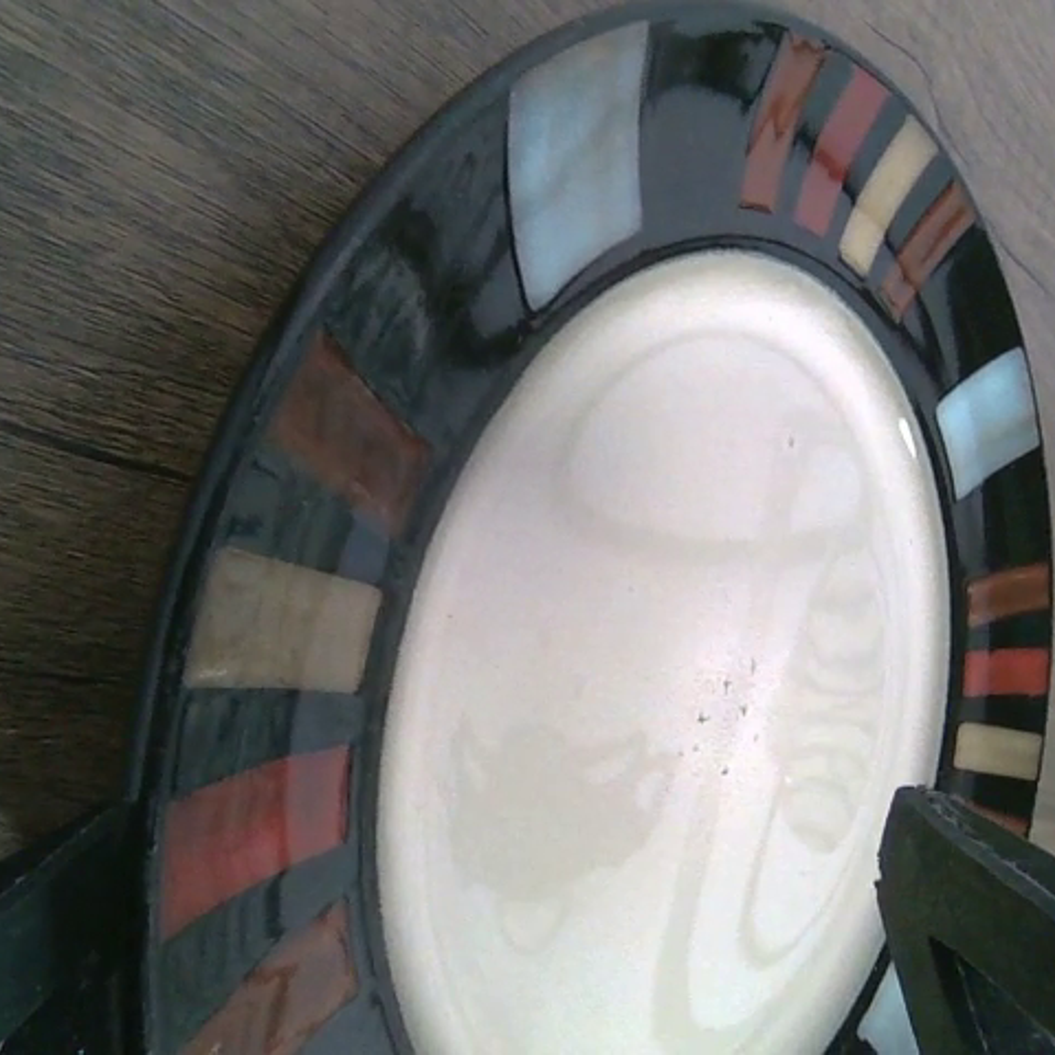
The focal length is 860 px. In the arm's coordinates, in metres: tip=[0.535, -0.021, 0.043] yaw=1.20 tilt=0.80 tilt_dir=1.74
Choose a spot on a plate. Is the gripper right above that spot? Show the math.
Plate: at (612, 550)
Spot straight below the gripper: (426, 804)
Error right in the image ~ 0.037 m
Error up in the image ~ 0.030 m
Image right, in the arm's axes = (cos(yaw), sin(yaw)) = (cos(1.20), sin(1.20)) = (0.362, 0.932)
Image up, in the arm's axes = (-sin(yaw), cos(yaw)) = (-0.932, 0.362)
Move = error right * image right + error up * image up = 0.037 * (0.362, 0.932) + 0.030 * (-0.932, 0.362) = (-0.015, 0.045) m
Target = tip + move = (0.535, -0.021) + (-0.015, 0.045) = (0.520, 0.024) m
Distance to move = sqrt((-0.015)**2 + 0.045**2) = 0.047 m
Lined up (within 0.02 m)? 0.047 >= 0.02, so no
